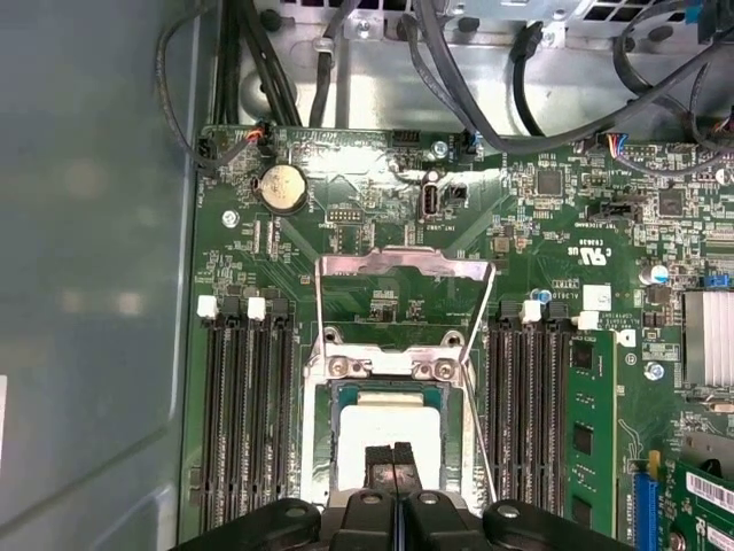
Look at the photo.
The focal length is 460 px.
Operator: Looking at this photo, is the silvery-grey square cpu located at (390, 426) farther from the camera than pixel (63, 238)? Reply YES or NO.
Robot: YES
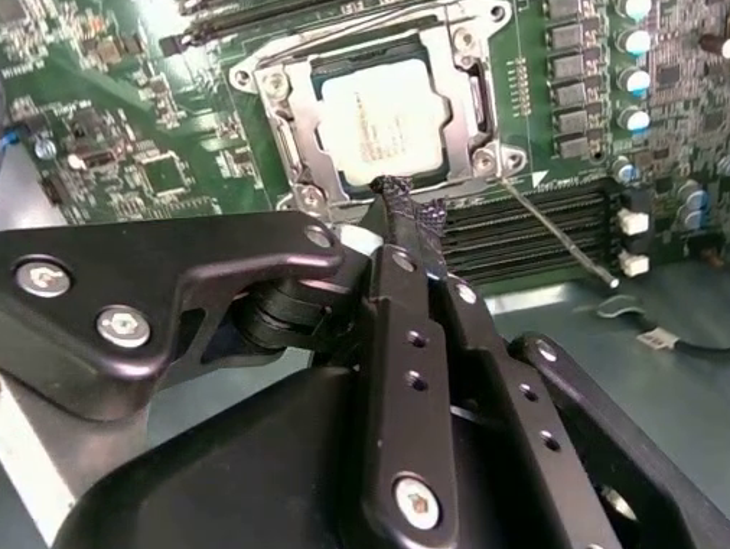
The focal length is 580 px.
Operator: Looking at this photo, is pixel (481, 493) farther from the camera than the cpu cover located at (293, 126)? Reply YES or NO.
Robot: NO
